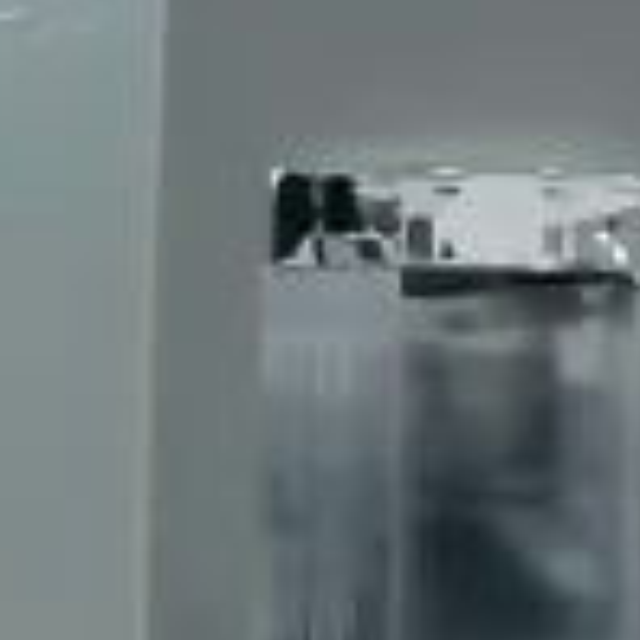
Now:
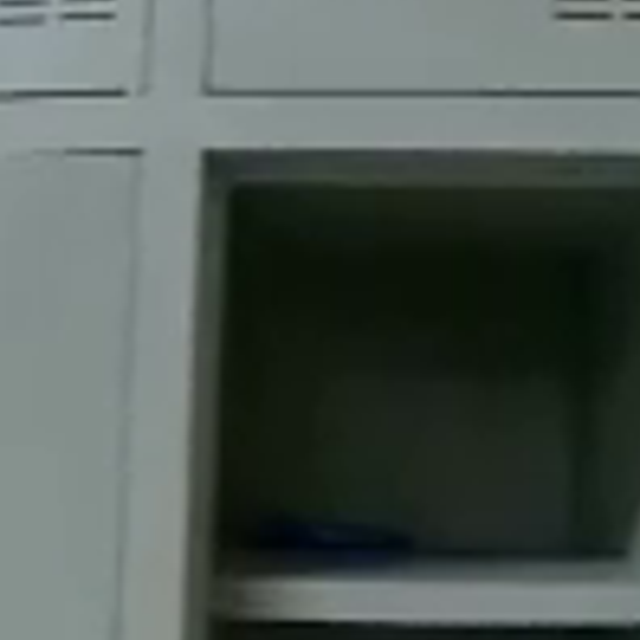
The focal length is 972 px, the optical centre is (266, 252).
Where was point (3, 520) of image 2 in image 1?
out of view
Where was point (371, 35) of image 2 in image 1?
out of view
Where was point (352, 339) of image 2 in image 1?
out of view
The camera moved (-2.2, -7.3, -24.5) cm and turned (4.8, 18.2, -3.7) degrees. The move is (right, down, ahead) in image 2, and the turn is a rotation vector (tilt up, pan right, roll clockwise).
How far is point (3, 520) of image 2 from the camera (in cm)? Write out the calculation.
Same point in image 1: out of view, so can't triangulate
Depth by eye ≈ 43.5 cm
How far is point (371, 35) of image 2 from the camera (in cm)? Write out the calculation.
Same point in image 1: out of view, so can't triangulate
Depth by eye ≈ 47.7 cm
